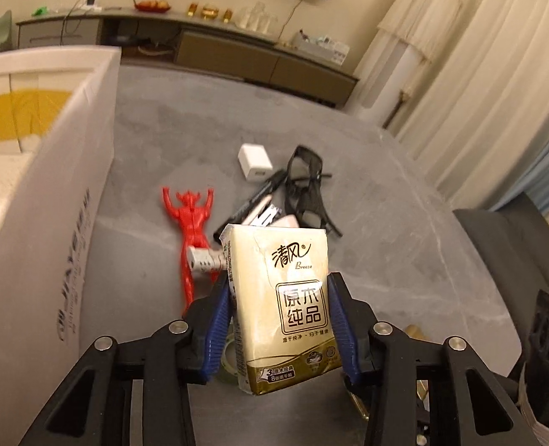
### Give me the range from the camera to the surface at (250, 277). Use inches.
Roughly 4.2 inches.

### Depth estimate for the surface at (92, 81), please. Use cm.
I'd estimate 12.1 centimeters.

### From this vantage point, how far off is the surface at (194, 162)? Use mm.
Depth: 290 millimeters.

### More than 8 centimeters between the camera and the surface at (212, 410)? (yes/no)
Yes

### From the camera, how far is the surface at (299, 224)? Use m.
About 0.245 meters.

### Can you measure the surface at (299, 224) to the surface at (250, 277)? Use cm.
~14.5 centimeters

